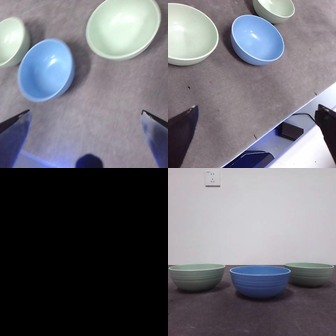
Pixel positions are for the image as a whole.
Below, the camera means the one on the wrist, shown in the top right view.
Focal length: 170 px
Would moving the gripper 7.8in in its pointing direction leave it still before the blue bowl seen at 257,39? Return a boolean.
True
